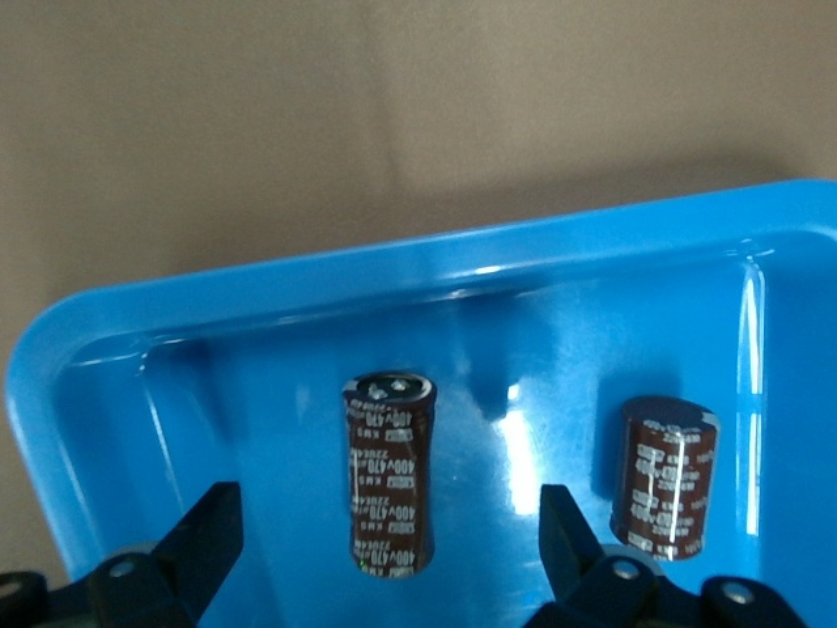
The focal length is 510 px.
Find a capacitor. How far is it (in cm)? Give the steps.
Position in the image: (389, 474)
Endpoints: (389, 372), (389, 578)
Size in the image = 578 - 372 = 206 px
Actual size ≈ 6.6 cm
Distance = focal length * actual size / size in the image = 510 * 6.6 / 206 = 16.3 cm
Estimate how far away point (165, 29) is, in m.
0.15
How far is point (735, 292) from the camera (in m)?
0.17
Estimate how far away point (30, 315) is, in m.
0.17
